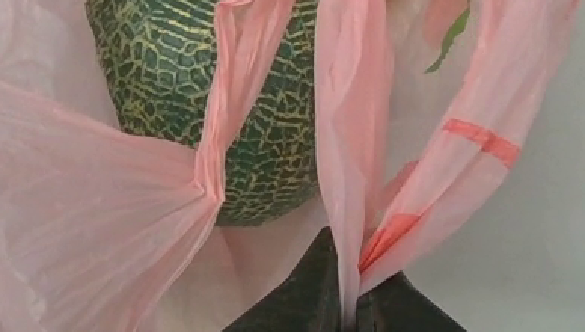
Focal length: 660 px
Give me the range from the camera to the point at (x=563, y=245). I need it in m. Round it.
0.31 m

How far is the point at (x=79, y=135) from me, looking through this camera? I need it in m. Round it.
0.19 m

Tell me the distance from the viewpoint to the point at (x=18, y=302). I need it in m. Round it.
0.19 m

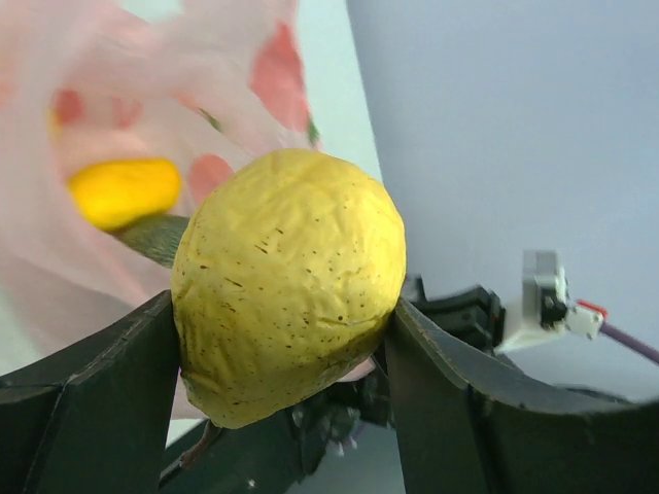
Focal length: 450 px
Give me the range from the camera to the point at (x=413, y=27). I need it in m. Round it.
0.71 m

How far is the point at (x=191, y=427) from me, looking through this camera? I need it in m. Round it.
0.47 m

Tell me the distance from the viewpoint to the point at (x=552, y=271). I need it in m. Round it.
0.31 m

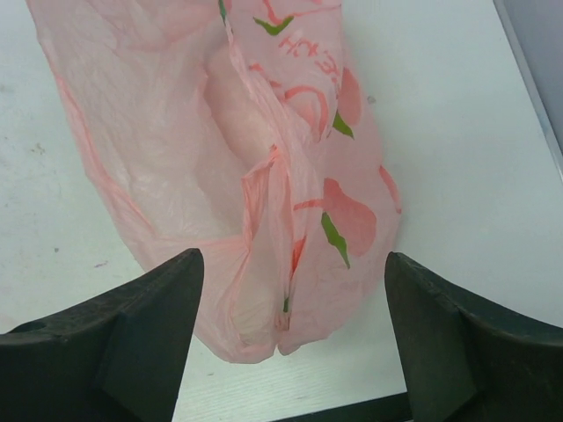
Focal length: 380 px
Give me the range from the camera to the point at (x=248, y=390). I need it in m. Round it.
0.39 m

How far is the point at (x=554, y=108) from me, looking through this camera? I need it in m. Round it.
0.44 m

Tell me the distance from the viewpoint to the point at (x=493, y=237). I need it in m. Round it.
0.40 m

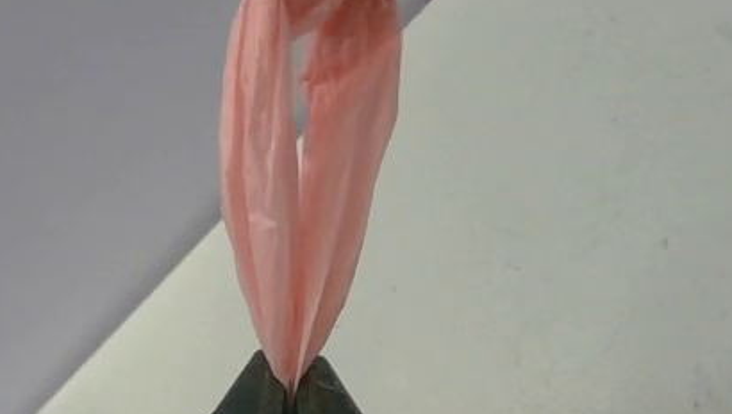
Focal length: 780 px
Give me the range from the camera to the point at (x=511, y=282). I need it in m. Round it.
0.47 m

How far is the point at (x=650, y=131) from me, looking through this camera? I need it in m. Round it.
0.47 m

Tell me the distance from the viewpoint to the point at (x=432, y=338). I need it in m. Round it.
0.48 m

